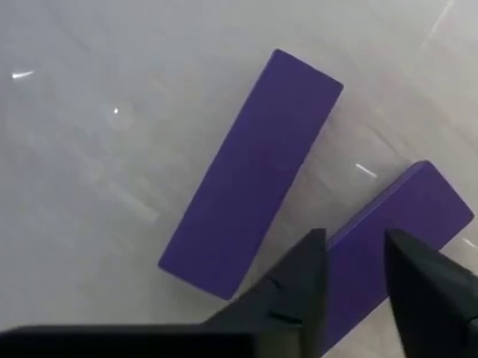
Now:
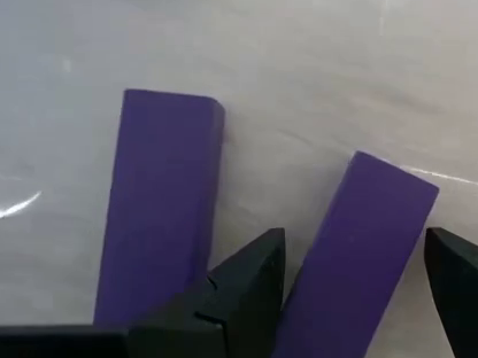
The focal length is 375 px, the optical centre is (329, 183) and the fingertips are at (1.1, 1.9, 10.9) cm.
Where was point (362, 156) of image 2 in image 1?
[427, 165]
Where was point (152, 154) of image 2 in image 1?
[279, 110]
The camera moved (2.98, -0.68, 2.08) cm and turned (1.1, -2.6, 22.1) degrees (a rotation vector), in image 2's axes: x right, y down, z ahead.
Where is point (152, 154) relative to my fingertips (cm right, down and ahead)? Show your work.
In image 1: (279, 110)
Lens distortion: small
Without the rotation = (279, 110) rotated by (-1.1, 2.6, -22.1) degrees = (274, 138)
Disparity in x = 274 - 152 = 122 px
Pixels from centre = 274 - 329 = -55 px
Depth = (focal length · move right - pixels from centre · move ahead) / disparity = (375 · 2.98 - (-55) · 2.08) / 122 = (1117.5 - (-114.4)) / 122 = 1231.9 / 122 = 10.1 cm
Right of the camera = (x - centre x) · depth / focal length = (152 - 329) · 10.1 / 375 = -4.8 cm
Down from the camera = (y - centre y) · depth / focal length = (154 - 183) · 10.1 / 375 = -0.8 cm
Offset = (right, down, depth) - fingertips = (-4.8, -0.8, 10.1) - (1.1, 1.9, 10.9) = (-5.9, -2.7, -0.8) cm
If I closed now, would that point be between the fingertips? no
